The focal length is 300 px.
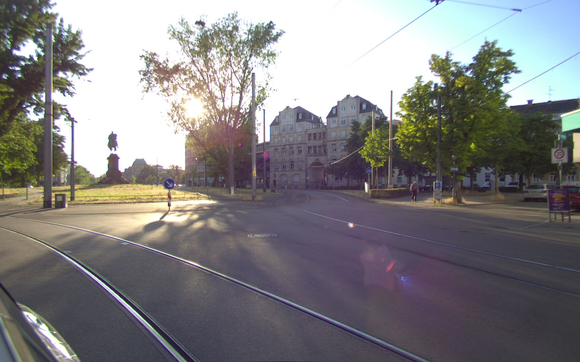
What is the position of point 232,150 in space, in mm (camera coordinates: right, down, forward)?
(-6819, -3717, 38898)

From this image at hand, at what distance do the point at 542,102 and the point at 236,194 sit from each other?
7031 centimetres

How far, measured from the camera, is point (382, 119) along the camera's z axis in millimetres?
45386

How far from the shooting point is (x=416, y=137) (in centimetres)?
2601

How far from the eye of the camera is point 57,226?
34.4ft

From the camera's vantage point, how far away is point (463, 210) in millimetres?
15935

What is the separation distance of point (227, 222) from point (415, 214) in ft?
29.0

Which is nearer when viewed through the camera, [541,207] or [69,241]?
[69,241]

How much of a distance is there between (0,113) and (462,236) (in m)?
34.6

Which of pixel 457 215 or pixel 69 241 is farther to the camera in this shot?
pixel 457 215

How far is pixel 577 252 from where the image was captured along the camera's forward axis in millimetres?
6133

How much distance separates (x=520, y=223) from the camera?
36.7ft

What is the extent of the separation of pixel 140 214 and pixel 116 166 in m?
53.4

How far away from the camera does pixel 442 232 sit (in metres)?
8.57

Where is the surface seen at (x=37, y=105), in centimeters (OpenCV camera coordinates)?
(-2164, -631, 2627)

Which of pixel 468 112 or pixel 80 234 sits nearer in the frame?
pixel 80 234

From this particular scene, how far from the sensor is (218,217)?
40.7 feet

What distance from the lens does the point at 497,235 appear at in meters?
8.01

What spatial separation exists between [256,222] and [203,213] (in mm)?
4465

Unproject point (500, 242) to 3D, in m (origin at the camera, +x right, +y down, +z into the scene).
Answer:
(5.13, 1.45, 7.21)

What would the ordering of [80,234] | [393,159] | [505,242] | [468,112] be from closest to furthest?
[505,242], [80,234], [468,112], [393,159]

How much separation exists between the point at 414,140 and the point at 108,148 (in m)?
59.4

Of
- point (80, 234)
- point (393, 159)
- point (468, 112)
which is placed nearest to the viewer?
point (80, 234)
